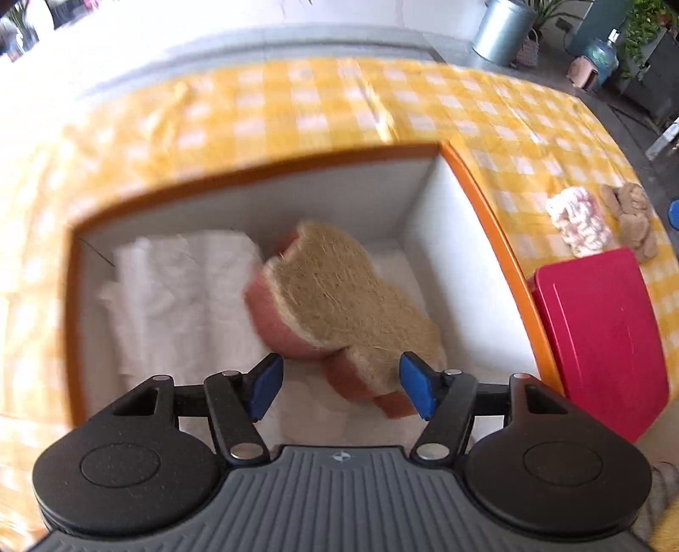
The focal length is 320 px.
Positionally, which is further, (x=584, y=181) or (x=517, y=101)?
(x=517, y=101)

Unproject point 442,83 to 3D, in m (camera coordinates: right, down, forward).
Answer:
(0.145, -0.285, 0.368)

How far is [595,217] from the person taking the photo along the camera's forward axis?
0.853 feet

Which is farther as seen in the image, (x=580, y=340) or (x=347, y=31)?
(x=347, y=31)

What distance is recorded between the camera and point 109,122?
0.958 feet

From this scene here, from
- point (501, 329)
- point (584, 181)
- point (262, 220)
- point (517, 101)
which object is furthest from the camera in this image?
point (517, 101)

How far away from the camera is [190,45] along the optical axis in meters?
1.013

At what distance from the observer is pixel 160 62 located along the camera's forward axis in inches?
37.80

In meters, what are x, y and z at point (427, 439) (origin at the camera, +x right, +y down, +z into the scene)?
(0.020, 0.035, 0.064)

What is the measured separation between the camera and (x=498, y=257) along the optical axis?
15.0cm

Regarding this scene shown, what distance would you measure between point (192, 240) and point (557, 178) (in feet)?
1.367

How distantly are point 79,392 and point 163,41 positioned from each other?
160.9 cm

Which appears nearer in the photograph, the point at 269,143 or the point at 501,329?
the point at 501,329

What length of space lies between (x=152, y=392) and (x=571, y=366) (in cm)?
17.2

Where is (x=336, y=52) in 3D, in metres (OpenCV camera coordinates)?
(-0.018, -0.940, 1.036)

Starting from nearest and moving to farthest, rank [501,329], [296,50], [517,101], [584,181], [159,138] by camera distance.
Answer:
[501,329], [159,138], [584,181], [517,101], [296,50]

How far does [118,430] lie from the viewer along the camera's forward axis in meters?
0.057

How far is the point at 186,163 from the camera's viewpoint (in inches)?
10.69

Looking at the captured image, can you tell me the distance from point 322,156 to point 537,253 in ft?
0.798

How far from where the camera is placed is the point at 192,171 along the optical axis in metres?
0.268

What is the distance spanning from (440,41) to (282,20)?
779 mm

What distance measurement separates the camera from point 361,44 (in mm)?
1083

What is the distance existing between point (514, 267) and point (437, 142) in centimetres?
8.3
